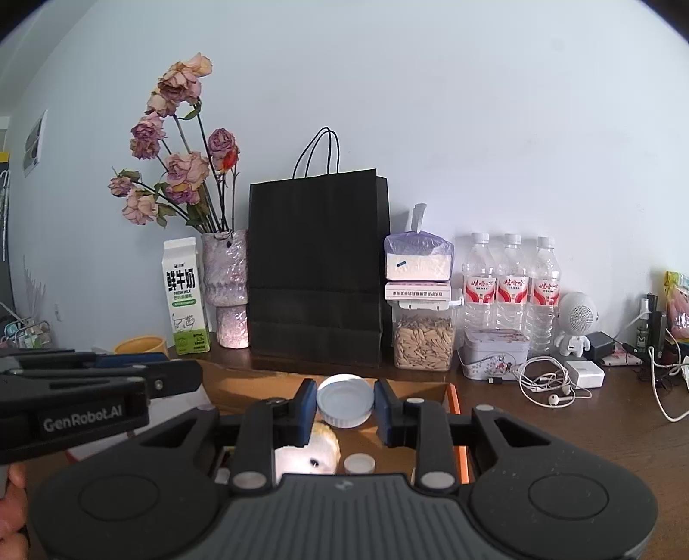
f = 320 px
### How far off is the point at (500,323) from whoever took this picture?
0.521 m

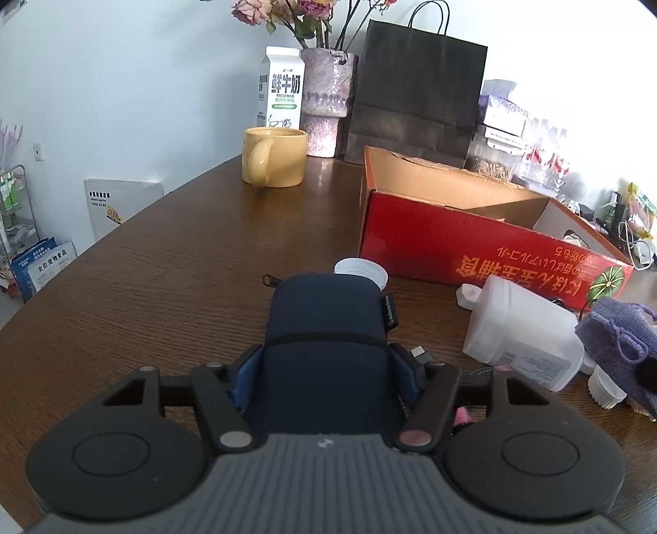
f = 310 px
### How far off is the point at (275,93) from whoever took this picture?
0.506 m

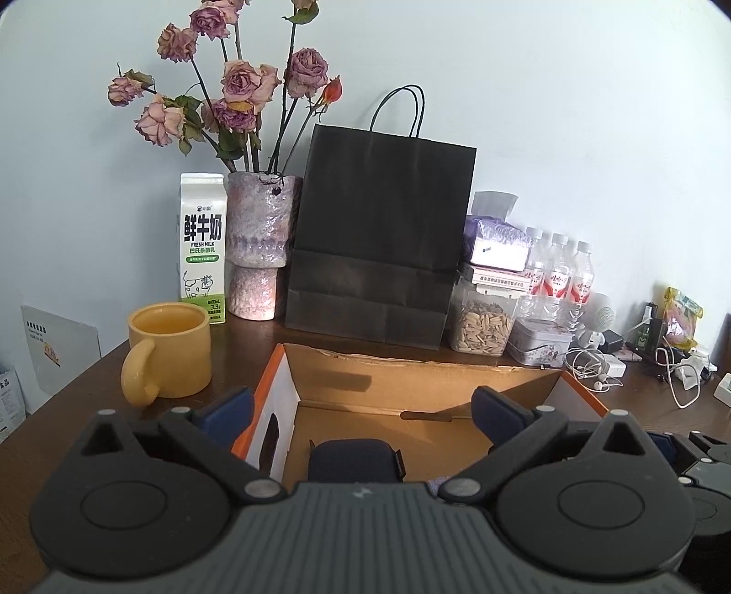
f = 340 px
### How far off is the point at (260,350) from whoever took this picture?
0.460 m

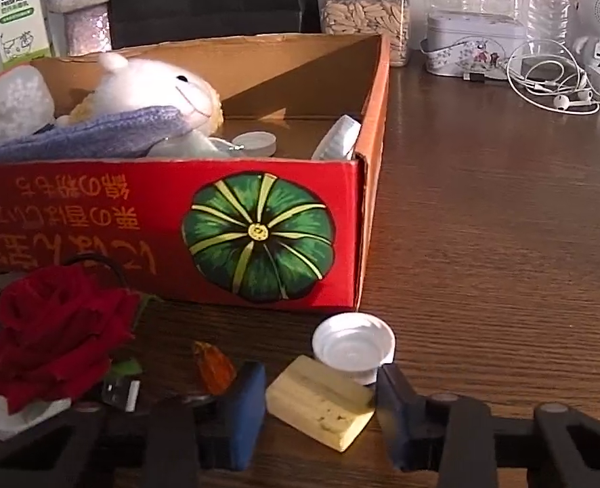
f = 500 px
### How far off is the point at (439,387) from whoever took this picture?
0.172 m

